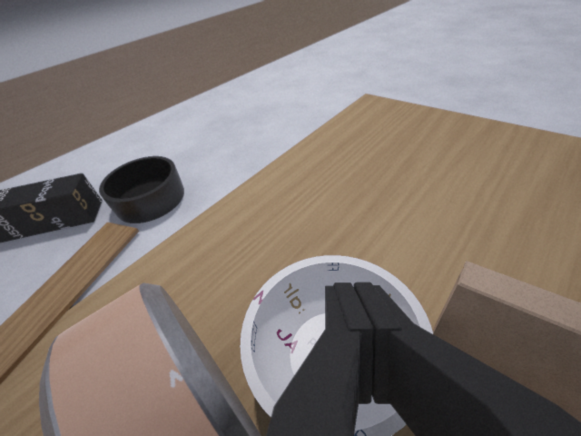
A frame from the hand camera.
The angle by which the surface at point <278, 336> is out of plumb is 42 degrees.
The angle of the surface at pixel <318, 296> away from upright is 41 degrees.
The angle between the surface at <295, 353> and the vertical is 89 degrees.
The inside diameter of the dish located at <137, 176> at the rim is 5.4 centimeters.
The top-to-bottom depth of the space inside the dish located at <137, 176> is 2.0 centimeters.
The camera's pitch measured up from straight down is 46 degrees.
